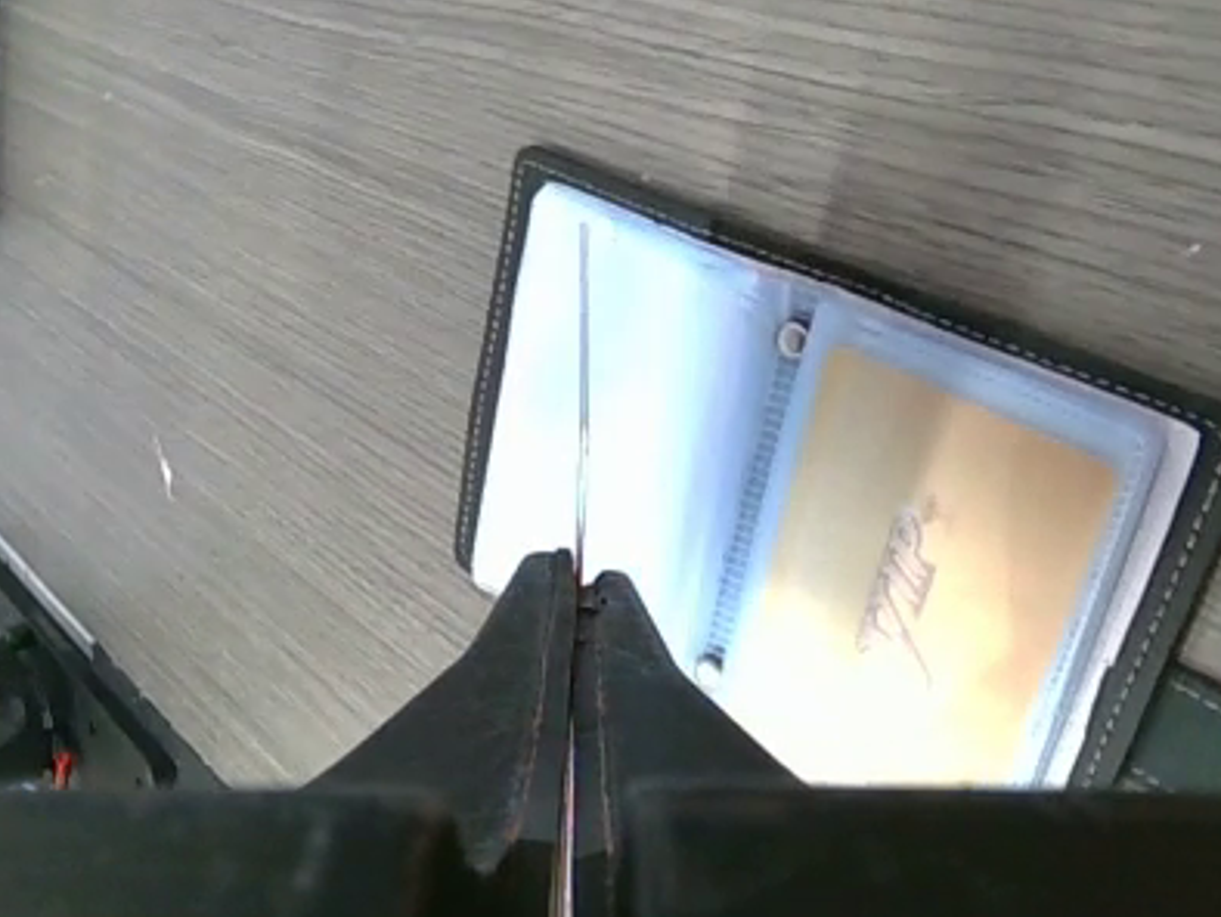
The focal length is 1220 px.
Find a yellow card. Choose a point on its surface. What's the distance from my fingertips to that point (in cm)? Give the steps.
Where the fingertips would meet: at (573, 588), depth ≈ 14.9 cm
Yellow card: at (940, 528), depth ≈ 20.2 cm
Forward = object depth − fingertip depth = 20.2 − 14.9 = 5.3 cm
Right of the fingertips ≈ 6.0 cm
Down from the fingertips ≈ -0.4 cm
Total distance = √(forward² + right² + down²) = √(5.3² + 6.0² + (-0.4)²) = 8.0 cm
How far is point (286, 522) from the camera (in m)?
0.36
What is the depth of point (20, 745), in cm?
47.6
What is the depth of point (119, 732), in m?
0.46
